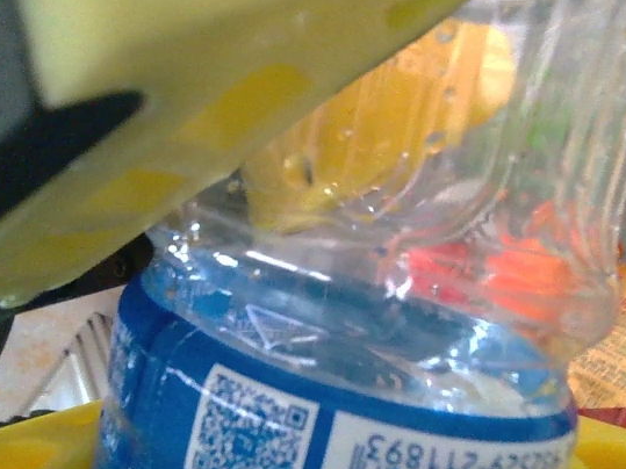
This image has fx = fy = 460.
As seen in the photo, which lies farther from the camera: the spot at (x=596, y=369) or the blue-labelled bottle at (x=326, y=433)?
spot at (x=596, y=369)
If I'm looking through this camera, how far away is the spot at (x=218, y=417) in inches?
1.9
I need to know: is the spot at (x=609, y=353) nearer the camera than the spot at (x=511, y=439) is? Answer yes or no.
No
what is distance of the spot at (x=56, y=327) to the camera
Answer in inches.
27.1
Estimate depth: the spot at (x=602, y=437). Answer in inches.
2.8
